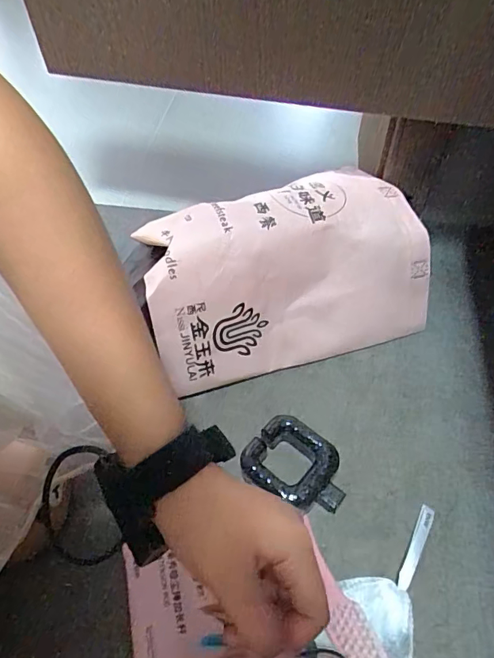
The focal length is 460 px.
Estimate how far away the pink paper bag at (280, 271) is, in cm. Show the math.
Endpoints: (149, 312), (429, 235)
Real size ≈ 33.3 cm
Apparent size = √((429 - 149)² + (312 - 235)²) = 290 px
Depth = focal length × real size / apparent size = 460 × 33.3 / 290 = 52.8 cm
